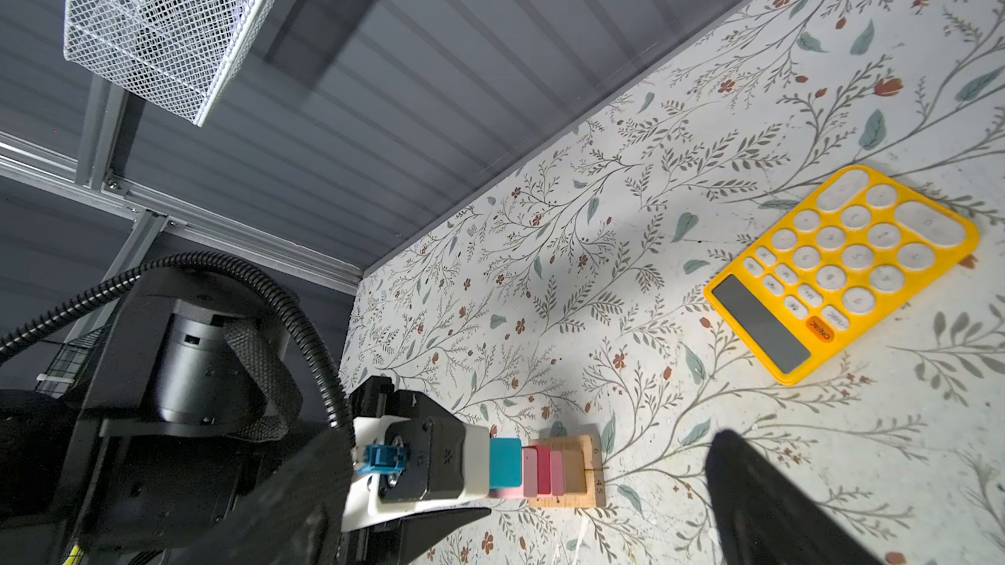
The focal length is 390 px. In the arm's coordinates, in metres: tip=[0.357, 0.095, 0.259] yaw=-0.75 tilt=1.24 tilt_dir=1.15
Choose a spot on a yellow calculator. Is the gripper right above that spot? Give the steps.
Yellow calculator: at (840, 273)
Spot straight below the gripper: (803, 502)
Error right in the picture: about 0.071 m
Error up in the picture: about 0.113 m
Picture right, in the arm's axes = (cos(yaw), sin(yaw)) = (cos(-0.75), sin(-0.75)) = (0.732, -0.682)
Picture up, in the arm's axes = (-sin(yaw), cos(yaw)) = (0.682, 0.732)
Move = error right * picture right + error up * picture up = 0.071 * (0.732, -0.682) + 0.113 * (0.682, 0.732) = (0.129, 0.034) m
Goal = tip + move = (0.357, 0.095) + (0.129, 0.034) = (0.486, 0.129) m
Length of the move = sqrt(0.129^2 + 0.034^2) = 0.133 m
Lined up (within 0.02 m)? 0.133 >= 0.02, so no
